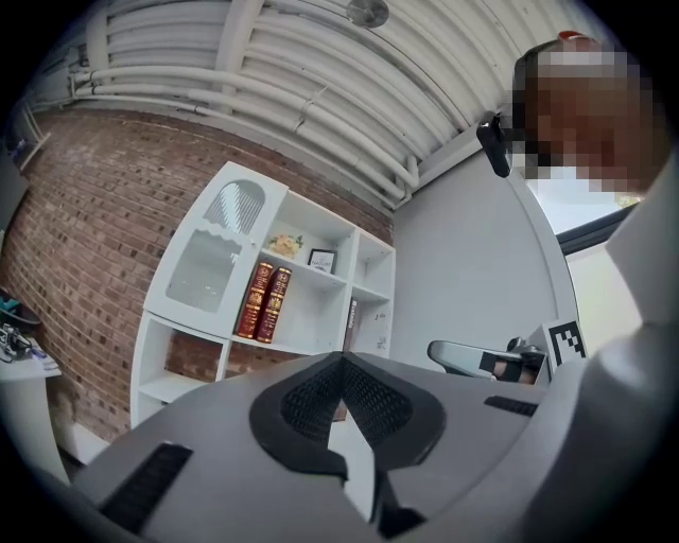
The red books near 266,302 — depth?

The red books near 266,302 sits about 20.8 inches away.

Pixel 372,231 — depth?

Pixel 372,231 sits about 53.6 inches away.

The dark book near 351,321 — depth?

The dark book near 351,321 sits about 27.1 inches away.

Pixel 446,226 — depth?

Pixel 446,226 sits about 40.4 inches away.

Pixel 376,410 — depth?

Pixel 376,410 sits about 2.7 inches away.

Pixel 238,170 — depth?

Pixel 238,170 sits about 22.1 inches away.

